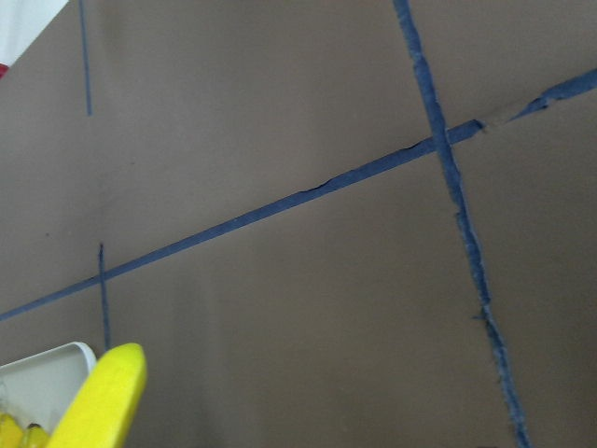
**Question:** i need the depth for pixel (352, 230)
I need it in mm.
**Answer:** Approximately 308 millimeters

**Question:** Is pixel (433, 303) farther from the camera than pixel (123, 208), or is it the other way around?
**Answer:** Pixel (123, 208)

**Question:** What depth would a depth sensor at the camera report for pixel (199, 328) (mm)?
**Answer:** Approximately 393 millimeters

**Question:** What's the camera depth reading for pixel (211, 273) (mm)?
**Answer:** Approximately 389 millimeters

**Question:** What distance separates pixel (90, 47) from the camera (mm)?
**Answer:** Approximately 552 millimeters

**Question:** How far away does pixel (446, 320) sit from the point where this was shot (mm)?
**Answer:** Approximately 265 millimeters

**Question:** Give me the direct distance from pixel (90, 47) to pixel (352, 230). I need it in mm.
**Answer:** Approximately 454 millimeters

